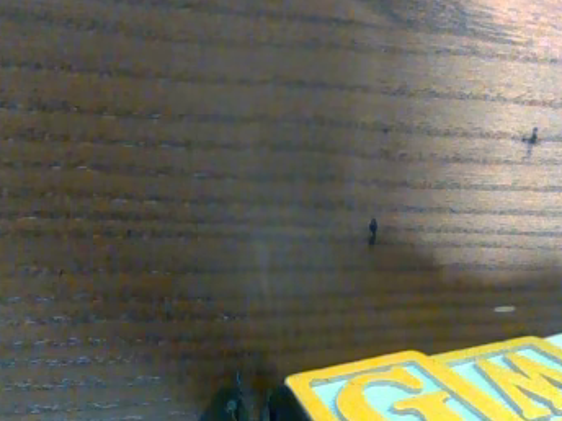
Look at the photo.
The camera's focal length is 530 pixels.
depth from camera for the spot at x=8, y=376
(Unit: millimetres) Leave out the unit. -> 79
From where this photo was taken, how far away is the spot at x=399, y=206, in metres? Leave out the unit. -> 0.099
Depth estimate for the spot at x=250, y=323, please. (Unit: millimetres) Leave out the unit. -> 92
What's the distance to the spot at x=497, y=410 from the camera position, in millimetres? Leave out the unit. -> 88
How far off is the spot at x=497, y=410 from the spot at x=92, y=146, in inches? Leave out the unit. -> 3.0
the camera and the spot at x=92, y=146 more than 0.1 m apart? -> No.
